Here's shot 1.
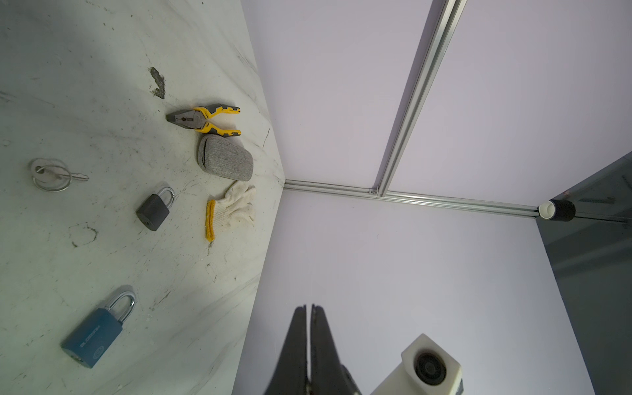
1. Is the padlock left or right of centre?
Left
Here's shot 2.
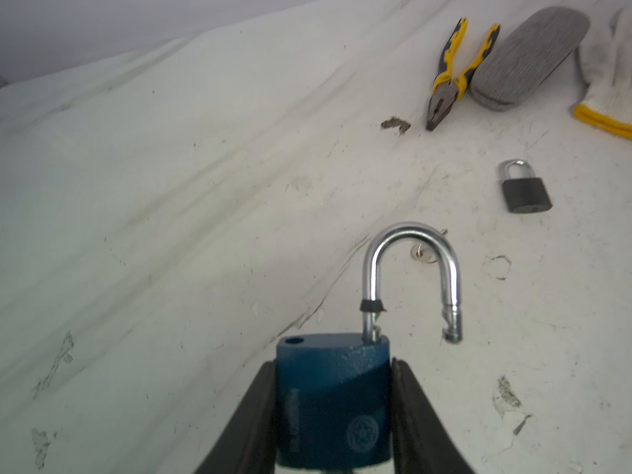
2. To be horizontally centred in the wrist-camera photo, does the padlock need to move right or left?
Left
